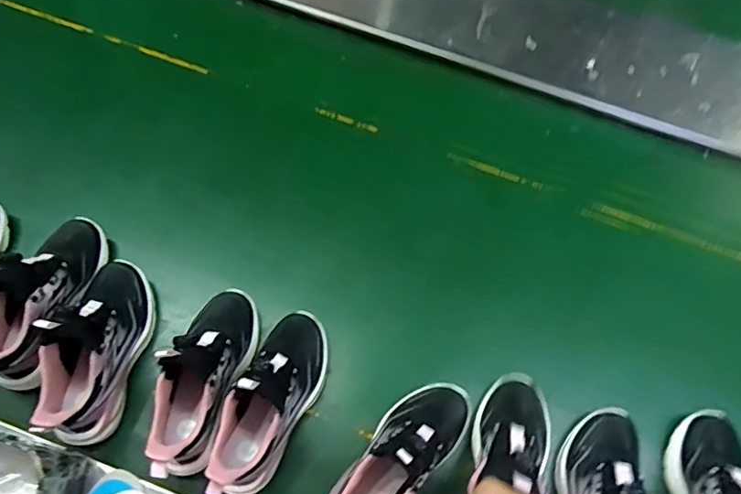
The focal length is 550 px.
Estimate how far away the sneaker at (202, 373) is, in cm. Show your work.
Edge pixels: (234, 289), (151, 477)
Real size parallel to the image plane ≈ 26.3 cm
Apparent size = √((234 − 151)² + (477 − 289)²) = 206 px
Distance from the camera = focal length × real size / apparent size = 550 × 26.3 / 206 = 70.2 cm
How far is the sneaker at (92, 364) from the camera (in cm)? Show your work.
Edge pixels: (120, 259), (55, 438)
Real size parallel to the image plane ≈ 24.2 cm
Apparent size = √((120 − 55)² + (438 − 259)²) = 190 px
Distance from the camera = focal length × real size / apparent size = 550 × 24.2 / 190 = 70.1 cm
